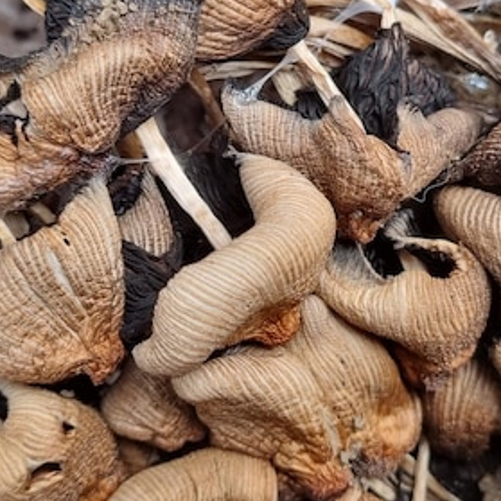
(1) Is pixel (458, 237) more than 50 cm from where the picture was taken?
Solution: nope
(2) Estimate the real-world distance between pixel (311, 377) and the pale tan mushroom at (309, 404).
Solution: 0.3 cm
(3) How far away does the pale tan mushroom at (309, 404) sit from the point where this was shot?
Solution: 19.0 cm
(4) i need the depth for pixel (449, 153)
Solution: 20.0 cm
(5) From where this photo was taken, how far away is pixel (304, 246)?
Solution: 18.0 cm
(6) depth of the shriveled mushroom cap at (352, 153)
Solution: 19.0 cm
